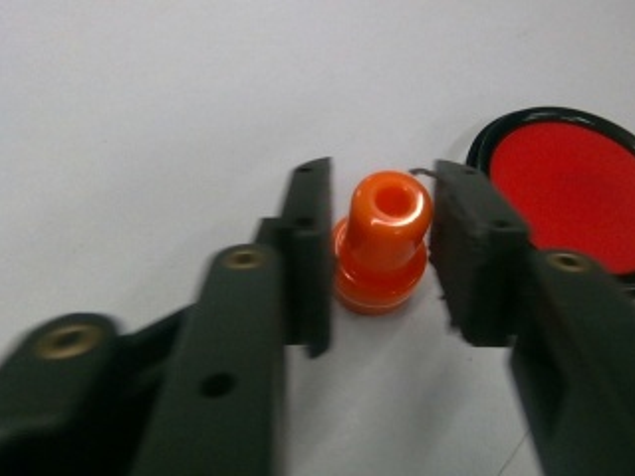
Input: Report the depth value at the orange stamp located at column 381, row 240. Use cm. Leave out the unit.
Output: 9.0
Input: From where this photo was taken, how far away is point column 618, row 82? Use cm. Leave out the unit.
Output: 16.4
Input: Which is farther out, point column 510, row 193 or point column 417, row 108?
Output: point column 417, row 108
